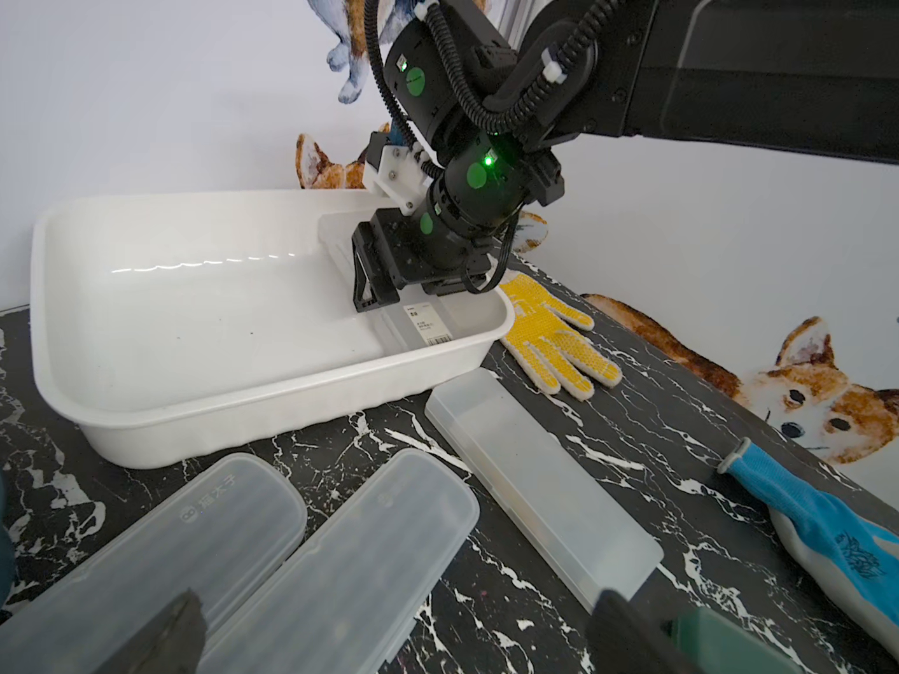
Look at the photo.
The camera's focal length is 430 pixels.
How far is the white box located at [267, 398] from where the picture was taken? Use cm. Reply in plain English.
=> The white box located at [267, 398] sits 26.1 centimeters from the camera.
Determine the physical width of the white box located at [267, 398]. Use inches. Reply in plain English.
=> Side to side, the width of the white box located at [267, 398] is about 13.4 inches.
